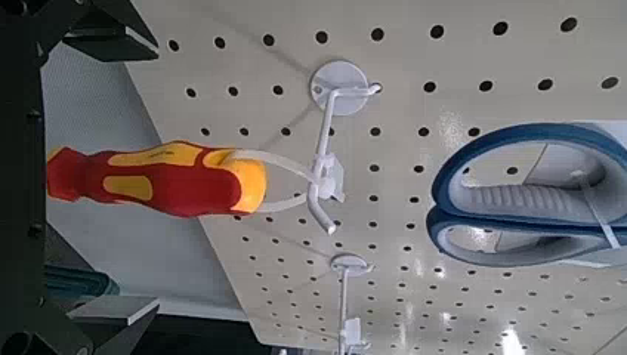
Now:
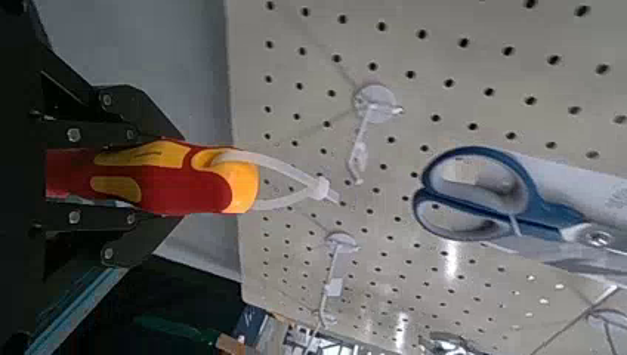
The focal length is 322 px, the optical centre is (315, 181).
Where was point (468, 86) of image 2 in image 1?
[465, 29]
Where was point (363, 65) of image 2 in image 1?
[308, 40]
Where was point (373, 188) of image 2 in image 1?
[369, 196]
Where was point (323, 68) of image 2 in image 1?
[255, 59]
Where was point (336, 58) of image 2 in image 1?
[268, 40]
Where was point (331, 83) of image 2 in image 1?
[273, 76]
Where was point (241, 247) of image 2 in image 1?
[237, 292]
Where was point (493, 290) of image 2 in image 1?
[552, 281]
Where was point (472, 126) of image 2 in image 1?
[485, 85]
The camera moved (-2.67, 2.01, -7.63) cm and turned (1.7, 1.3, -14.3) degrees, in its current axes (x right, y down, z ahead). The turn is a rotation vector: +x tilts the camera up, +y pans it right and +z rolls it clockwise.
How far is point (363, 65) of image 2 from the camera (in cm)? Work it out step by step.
Same point in image 1: (308, 40)
Lens distortion: small
With the camera's turn undone = (308, 40) rotated by (-1.7, -1.3, 14.3) degrees = (334, 53)
Shift in x = 334 - 363 = -29 px
Pixels from centre = 334 - 315 = 19 px
Depth = (focal length × move right - pixels from centre × move ahead) / shift = (322 × (-2.67) - 19 × (-7.63)) / (-29) = (-859.74 - (-144.97)) / (-29) = -714.77 / (-29) = 24.6 cm
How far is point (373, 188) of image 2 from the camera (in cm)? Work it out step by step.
Same point in image 1: (369, 196)
Lens distortion: small
With the camera's turn undone = (369, 196) rotated by (-1.7, -1.3, 14.3) degrees = (355, 217)
Shift in y = 217 - 188 = 29 px
Pixels from centre = 217 - 181 = 36 px
Depth = (focal length × move down - pixels from centre × move ahead) / shift = (322 × 2.01 - 36 × (-7.63)) / 29 = (647.22 - (-274.68)) / 29 = 921.9 / 29 = 31.8 cm
